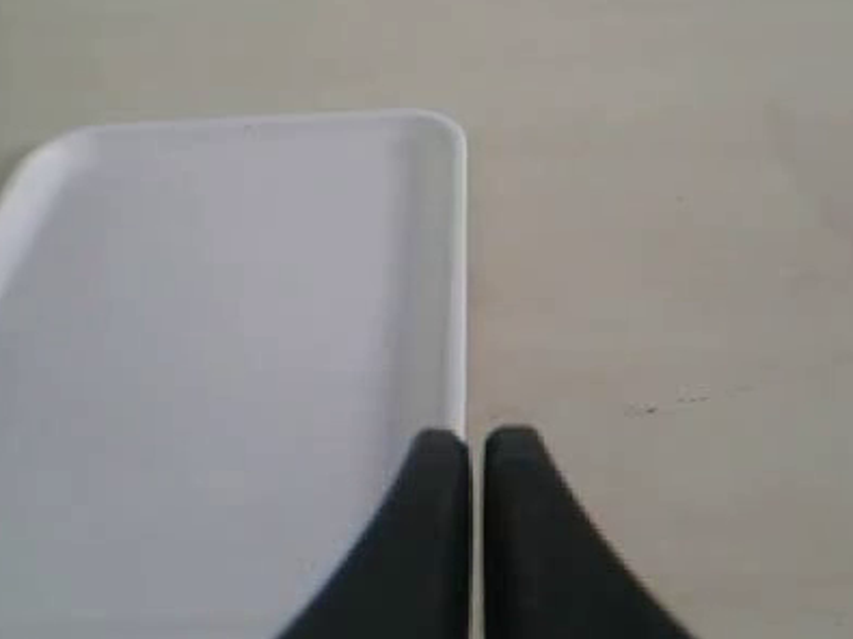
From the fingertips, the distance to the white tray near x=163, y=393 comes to 29 centimeters.
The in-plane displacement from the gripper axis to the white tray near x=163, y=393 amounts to 11 centimeters left and 12 centimeters down.
